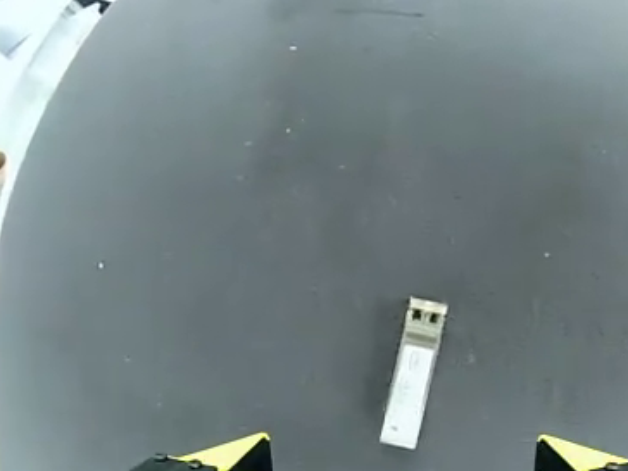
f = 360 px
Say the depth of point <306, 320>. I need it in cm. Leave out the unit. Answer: 14
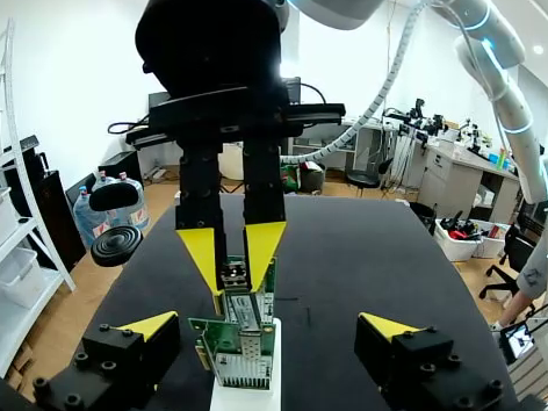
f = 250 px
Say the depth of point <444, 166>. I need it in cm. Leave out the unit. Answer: 156
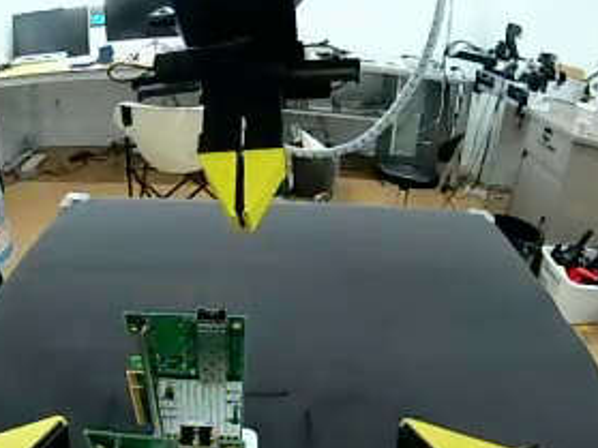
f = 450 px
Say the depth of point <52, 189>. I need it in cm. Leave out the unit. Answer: 245
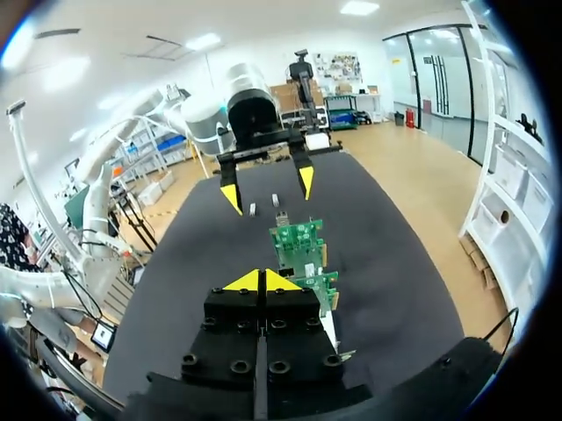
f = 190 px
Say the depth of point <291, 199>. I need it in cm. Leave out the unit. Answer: 53
